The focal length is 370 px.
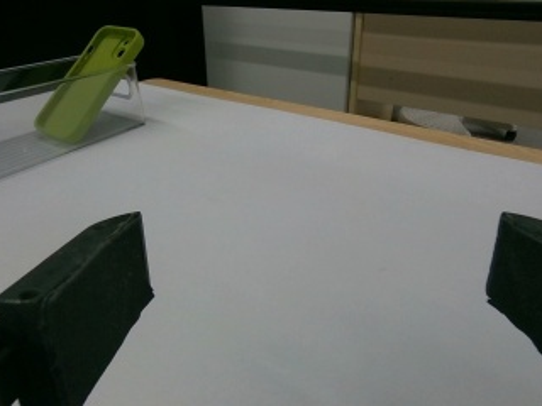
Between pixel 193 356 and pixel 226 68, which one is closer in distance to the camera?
pixel 193 356

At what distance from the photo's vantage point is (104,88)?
1.330 ft

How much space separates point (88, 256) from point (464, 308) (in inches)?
7.89

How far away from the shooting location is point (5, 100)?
335 millimetres

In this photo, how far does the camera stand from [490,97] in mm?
1231

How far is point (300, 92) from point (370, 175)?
4.466 ft

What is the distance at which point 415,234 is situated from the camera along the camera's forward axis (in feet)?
0.852

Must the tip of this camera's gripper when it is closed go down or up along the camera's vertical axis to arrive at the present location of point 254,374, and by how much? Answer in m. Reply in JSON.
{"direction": "down", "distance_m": 0.076}

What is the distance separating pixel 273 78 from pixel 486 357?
5.303 ft

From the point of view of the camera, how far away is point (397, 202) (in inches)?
11.64

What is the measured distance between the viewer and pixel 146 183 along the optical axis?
0.335 m

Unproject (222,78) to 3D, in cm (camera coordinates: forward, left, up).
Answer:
(183.0, 23.7, 61.7)

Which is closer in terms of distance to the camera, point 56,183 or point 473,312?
point 473,312

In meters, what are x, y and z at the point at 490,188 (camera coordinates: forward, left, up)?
(0.306, -0.187, 0.012)

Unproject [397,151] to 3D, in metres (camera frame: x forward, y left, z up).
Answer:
(0.373, -0.130, 0.053)

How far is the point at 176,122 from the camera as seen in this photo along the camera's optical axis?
18.45 inches

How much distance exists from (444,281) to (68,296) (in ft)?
0.697

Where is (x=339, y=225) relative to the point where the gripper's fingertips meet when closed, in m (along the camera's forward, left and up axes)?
(0.159, -0.038, -0.010)

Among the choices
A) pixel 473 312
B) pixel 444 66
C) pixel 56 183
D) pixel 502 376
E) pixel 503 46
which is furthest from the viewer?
pixel 444 66

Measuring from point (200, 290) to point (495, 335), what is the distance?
0.537 ft

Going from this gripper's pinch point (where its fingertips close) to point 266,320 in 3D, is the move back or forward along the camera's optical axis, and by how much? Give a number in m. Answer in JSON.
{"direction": "forward", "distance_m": 0.091}

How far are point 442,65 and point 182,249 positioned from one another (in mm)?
1315

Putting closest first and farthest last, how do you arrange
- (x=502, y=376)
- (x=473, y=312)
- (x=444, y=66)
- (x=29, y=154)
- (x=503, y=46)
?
1. (x=502, y=376)
2. (x=473, y=312)
3. (x=29, y=154)
4. (x=503, y=46)
5. (x=444, y=66)

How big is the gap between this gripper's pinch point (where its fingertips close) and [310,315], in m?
0.108

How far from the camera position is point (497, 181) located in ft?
1.038

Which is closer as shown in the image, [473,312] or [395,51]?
[473,312]

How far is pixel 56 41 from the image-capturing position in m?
1.182
